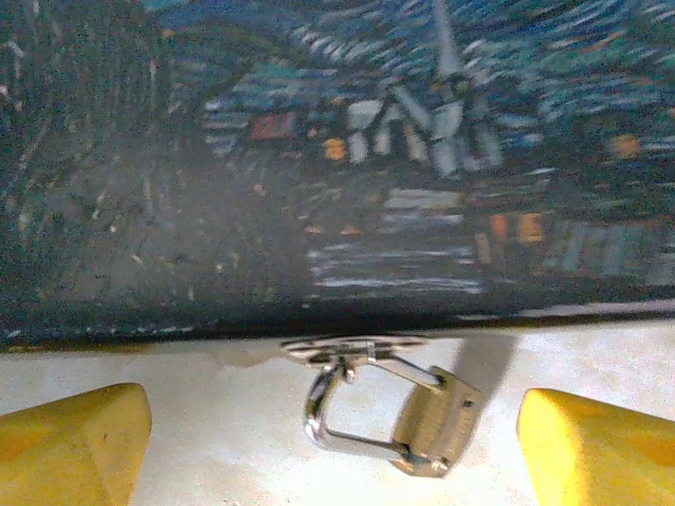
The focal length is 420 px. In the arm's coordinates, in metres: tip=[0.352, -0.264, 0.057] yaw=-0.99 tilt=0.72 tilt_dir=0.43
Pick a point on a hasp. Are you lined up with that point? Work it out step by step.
Hasp: pixel (353, 346)
Going straight down, the gripper lands at: (316, 394)
Gap right in the picture ≈ -0.002 m
Gap up in the picture ≈ 0.012 m
Picture right, in the arm's axes = (cos(yaw), sin(yaw)) = (cos(-0.99), sin(-0.99)) = (0.549, -0.836)
Picture up, in the arm's axes = (-sin(yaw), cos(yaw)) = (0.836, 0.549)
Move = gap right × picture right + gap up × picture up = -0.002 × (0.549, -0.836) + 0.012 × (0.836, 0.549) = (0.009, 0.008) m
Target = tip + move = (0.352, -0.264) + (0.009, 0.008) = (0.361, -0.256) m
Length of the move = √(0.009² + 0.008²) = 0.012 m
Lined up (within 0.02 m)? 0.012 < 0.02, so yes
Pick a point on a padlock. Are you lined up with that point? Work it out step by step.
Padlock: pixel (409, 420)
Going straight down, the gripper lands at: (316, 394)
Gap right in the picture ≈ 0.024 m
Gap up in the picture ≈ -0.006 m
Picture right, in the arm's axes = (cos(yaw), sin(yaw)) = (cos(-0.99), sin(-0.99)) = (0.549, -0.836)
Picture up, in the arm's axes = (-sin(yaw), cos(yaw)) = (0.836, 0.549)
Move = gap right × picture right + gap up × picture up = 0.024 × (0.549, -0.836) + (-0.006) × (0.836, 0.549) = (0.008, -0.023) m
Target = tip + move = (0.352, -0.264) + (0.008, -0.023) = (0.360, -0.287) m
Length of the move = √(0.008² + (-0.023)²) = 0.024 m
Lined up (within 0.02 m)? 0.024 ≥ 0.02, so no
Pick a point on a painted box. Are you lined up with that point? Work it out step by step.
Painted box: pixel (348, 158)
Going straight down, the gripper lands at: (316, 394)
Gap right in the picture ≈ -0.004 m
Gap up in the picture ≈ 0.040 m
Picture right, in the arm's axes = (cos(yaw), sin(yaw)) = (cos(-0.99), sin(-0.99)) = (0.549, -0.836)
Picture up, in the arm's axes = (-sin(yaw), cos(yaw)) = (0.836, 0.549)
Move = gap right × picture right + gap up × picture up = -0.004 × (0.549, -0.836) + 0.040 × (0.836, 0.549) = (0.031, 0.025) m
Target = tip + move = (0.352, -0.264) + (0.031, 0.025) = (0.383, -0.239) m
Length of the move = √(0.031² + 0.025²) = 0.040 m
Lined up (within 0.02 m)? 0.040 ≥ 0.02, so no
